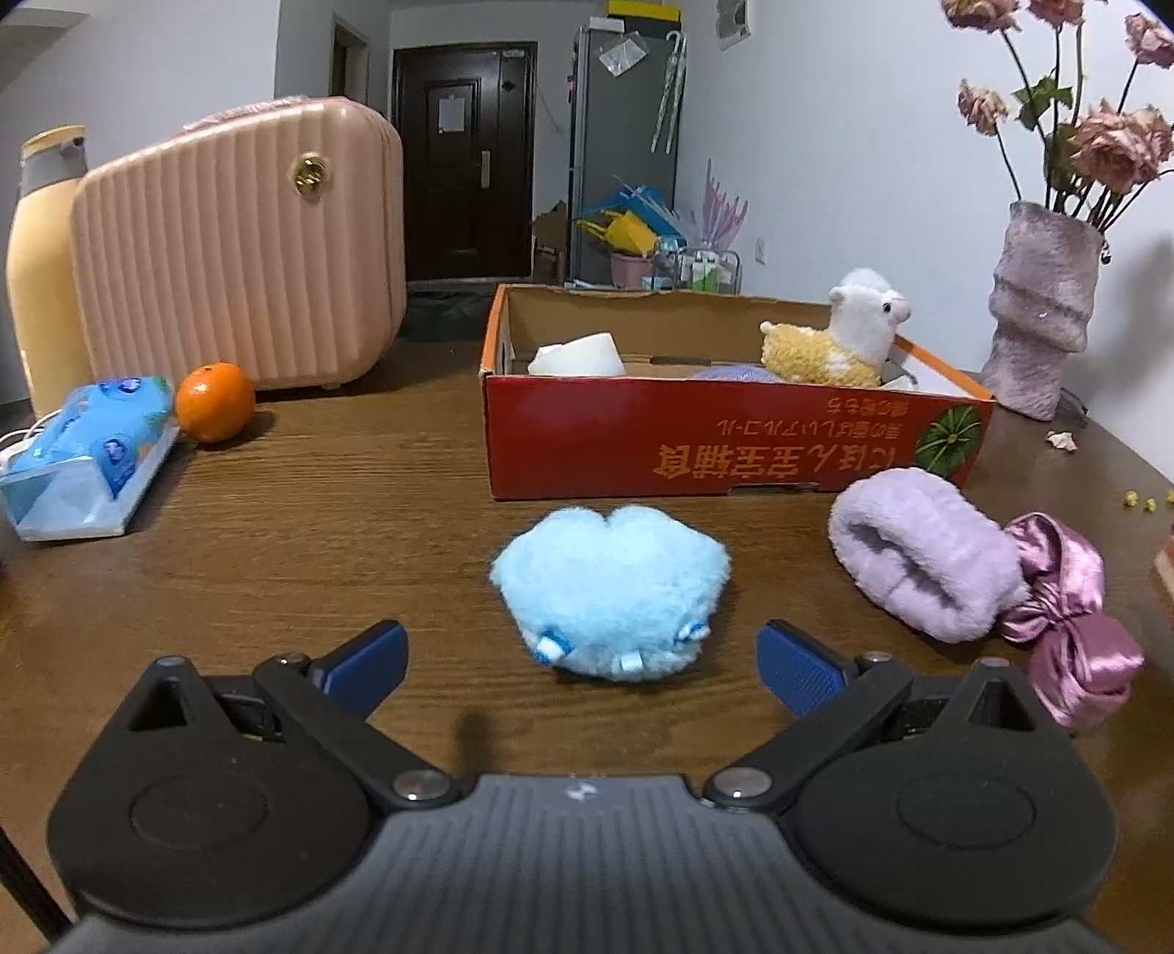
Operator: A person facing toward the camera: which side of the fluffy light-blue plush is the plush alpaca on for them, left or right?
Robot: left
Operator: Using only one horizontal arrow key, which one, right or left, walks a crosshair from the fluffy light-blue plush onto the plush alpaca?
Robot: right
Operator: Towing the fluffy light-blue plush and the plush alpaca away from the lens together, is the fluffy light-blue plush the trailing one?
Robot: yes
